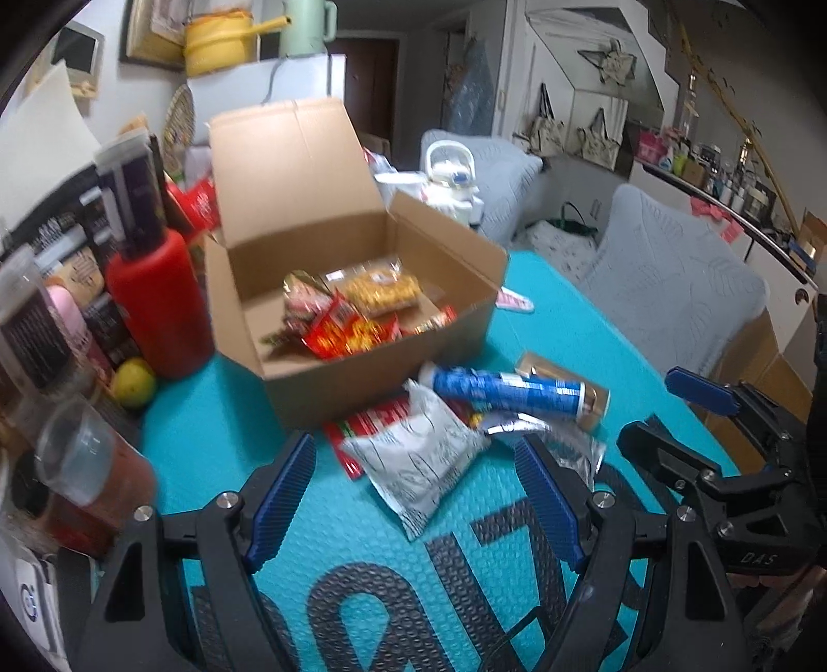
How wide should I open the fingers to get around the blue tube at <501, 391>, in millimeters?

30 mm

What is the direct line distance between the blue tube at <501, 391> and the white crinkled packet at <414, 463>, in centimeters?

The distance is about 9.3 cm.

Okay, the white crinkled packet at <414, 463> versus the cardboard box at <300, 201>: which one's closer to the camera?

the white crinkled packet

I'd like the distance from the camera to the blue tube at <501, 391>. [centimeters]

Somewhere near 24.9 cm.

